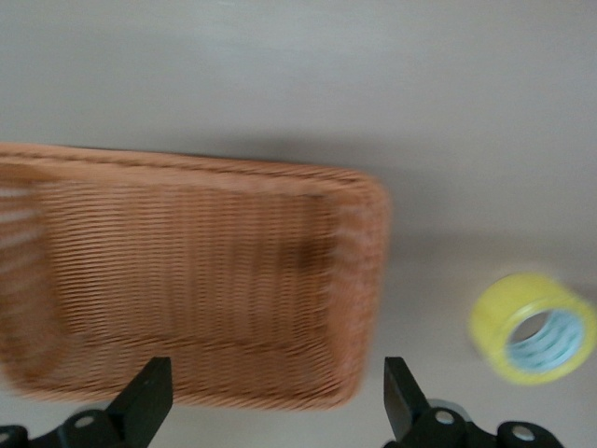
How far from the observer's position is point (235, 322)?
0.39m

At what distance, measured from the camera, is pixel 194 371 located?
1.215ft

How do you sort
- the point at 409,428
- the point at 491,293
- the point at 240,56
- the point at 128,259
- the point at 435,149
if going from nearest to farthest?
the point at 409,428 → the point at 240,56 → the point at 435,149 → the point at 128,259 → the point at 491,293

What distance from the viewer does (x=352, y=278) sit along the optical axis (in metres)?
0.32

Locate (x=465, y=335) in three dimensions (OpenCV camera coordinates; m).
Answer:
(0.187, 0.122, 0.408)

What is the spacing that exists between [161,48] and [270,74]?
9.0 cm

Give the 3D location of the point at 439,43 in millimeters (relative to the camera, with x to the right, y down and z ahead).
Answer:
(116, -154, 300)

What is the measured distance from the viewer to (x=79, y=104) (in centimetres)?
30.6

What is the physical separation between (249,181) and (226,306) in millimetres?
151

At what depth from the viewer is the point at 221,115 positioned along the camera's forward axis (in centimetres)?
31.3

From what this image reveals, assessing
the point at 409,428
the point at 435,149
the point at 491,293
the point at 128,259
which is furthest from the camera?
the point at 491,293

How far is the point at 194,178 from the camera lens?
29.9cm

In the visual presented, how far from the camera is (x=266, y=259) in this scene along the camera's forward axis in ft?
1.19

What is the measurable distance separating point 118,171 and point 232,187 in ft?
0.30

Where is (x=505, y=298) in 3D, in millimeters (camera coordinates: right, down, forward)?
(207, 71, 365)

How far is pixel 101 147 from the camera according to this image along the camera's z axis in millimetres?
320

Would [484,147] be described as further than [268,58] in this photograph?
Yes

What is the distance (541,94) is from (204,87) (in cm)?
29.5

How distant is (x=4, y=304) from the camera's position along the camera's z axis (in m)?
0.32

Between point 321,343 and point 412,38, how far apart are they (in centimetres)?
30.5

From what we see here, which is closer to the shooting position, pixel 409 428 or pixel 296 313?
pixel 409 428

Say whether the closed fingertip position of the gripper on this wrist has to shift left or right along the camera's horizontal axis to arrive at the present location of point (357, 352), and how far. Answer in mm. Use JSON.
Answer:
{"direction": "right", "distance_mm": 63}

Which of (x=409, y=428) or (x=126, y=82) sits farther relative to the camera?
(x=126, y=82)

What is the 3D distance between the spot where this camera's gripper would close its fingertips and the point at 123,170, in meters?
0.19

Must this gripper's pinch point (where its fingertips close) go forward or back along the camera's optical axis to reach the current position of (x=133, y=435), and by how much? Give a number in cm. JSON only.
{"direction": "back", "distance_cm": 4.8}

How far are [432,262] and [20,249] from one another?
1.299ft

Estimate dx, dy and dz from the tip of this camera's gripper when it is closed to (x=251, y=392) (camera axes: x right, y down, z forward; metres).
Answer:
(-0.040, 0.102, 0.197)
